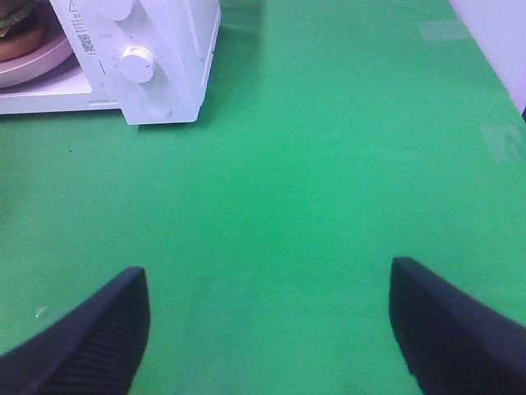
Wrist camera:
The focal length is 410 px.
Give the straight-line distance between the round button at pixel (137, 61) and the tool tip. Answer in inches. 15.3
